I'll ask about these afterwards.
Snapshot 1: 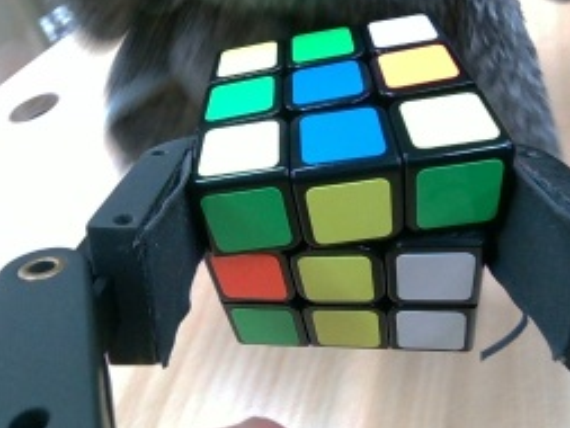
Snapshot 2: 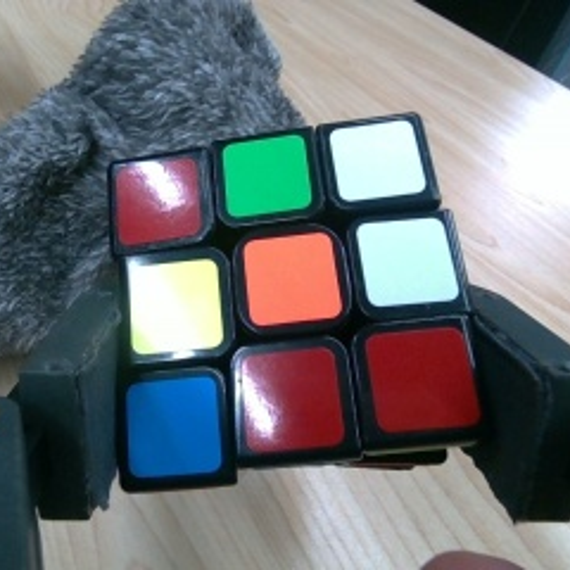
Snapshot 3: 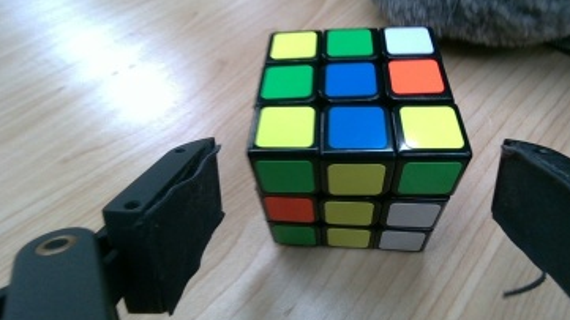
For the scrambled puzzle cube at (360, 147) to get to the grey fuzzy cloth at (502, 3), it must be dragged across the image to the right.
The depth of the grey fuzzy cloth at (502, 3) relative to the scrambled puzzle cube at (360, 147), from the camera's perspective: farther.
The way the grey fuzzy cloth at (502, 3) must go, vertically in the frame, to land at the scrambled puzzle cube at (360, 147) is down.
